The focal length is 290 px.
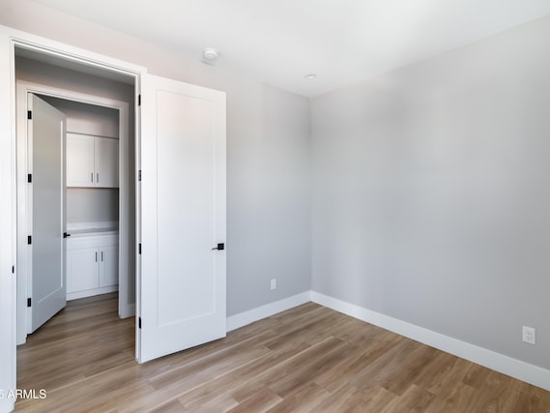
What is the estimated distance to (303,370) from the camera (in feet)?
7.75

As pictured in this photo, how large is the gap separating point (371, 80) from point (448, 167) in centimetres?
131

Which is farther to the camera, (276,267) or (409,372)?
(276,267)

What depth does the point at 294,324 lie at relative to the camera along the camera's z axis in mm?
3226

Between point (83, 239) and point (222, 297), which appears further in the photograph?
point (83, 239)

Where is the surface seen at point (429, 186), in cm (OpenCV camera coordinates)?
(150, -20, 271)

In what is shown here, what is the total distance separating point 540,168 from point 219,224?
2717mm

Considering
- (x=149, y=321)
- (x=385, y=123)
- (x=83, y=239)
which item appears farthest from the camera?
(x=83, y=239)

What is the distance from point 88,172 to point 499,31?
5174 millimetres

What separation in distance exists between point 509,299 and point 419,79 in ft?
6.91

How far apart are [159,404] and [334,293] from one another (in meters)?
2.27

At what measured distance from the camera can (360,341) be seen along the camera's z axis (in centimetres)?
282

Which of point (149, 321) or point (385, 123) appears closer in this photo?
point (149, 321)

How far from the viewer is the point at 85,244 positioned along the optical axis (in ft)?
13.4

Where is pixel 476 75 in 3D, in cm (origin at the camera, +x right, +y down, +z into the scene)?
(173, -112, 239)

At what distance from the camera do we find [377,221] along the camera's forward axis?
3.16 m

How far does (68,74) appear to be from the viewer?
3056 millimetres

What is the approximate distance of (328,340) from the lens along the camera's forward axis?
2.85 meters

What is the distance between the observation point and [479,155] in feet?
7.81

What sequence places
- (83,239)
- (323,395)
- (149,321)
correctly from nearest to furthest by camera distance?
1. (323,395)
2. (149,321)
3. (83,239)

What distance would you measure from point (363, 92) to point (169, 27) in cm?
209

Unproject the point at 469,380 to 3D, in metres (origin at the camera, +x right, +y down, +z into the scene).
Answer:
(1.51, 1.35, 2.17)

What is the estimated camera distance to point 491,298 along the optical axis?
2326mm
